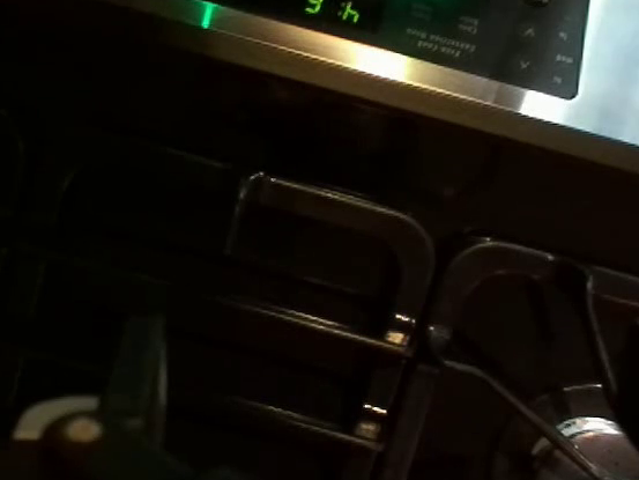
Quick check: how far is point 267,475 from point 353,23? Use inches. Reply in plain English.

As the crow flies, point 267,475 to point 353,23 is 9.7 inches.

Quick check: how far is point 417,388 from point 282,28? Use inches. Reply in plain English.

As the crow flies, point 417,388 to point 282,28 is 7.8 inches.

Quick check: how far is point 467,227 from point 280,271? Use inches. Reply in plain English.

As the crow flies, point 467,227 to point 280,271 is 4.0 inches.

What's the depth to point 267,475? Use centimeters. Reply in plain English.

The distance between the lens and point 267,475 is 45.9 centimeters.

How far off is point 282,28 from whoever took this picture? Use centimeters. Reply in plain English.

The distance from the camera to point 282,28 is 44.3 centimeters.

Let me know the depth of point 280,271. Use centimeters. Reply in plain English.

The range from the camera to point 280,271 is 44.5 centimeters.

